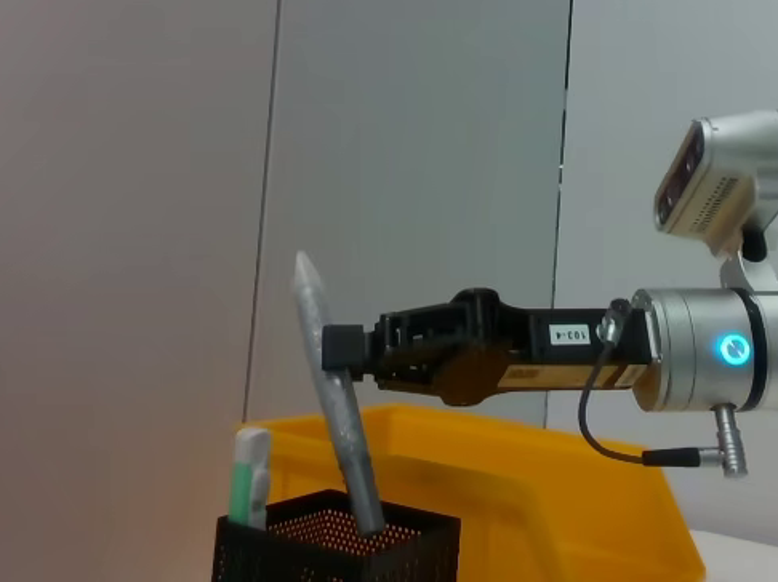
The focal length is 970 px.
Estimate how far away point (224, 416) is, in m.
0.605
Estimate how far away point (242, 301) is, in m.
0.614
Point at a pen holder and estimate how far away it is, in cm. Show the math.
Location: (285, 557)
Edge pixels: (216, 536), (458, 536)
Size in the image = 458 − 216 = 242 px
Physical size ≈ 9.7 cm
Depth = focal length × physical size / size in the image = 970 × 9.7 / 242 = 38.9 cm
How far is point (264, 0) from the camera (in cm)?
62.6
